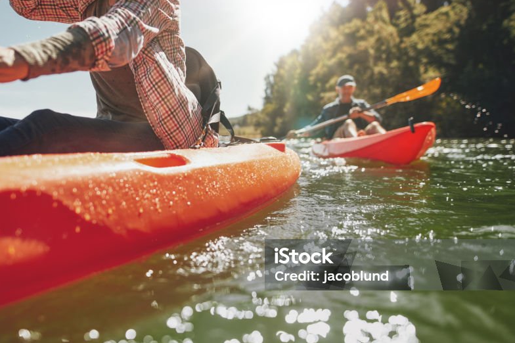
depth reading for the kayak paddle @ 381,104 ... 402 centimeters
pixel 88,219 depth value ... 114 centimeters
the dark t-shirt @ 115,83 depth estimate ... 160 centimeters
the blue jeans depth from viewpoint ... 133 centimeters
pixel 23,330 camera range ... 96 centimeters
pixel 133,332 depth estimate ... 95 centimeters
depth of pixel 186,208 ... 137 centimeters
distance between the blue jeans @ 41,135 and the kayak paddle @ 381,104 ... 345 centimeters
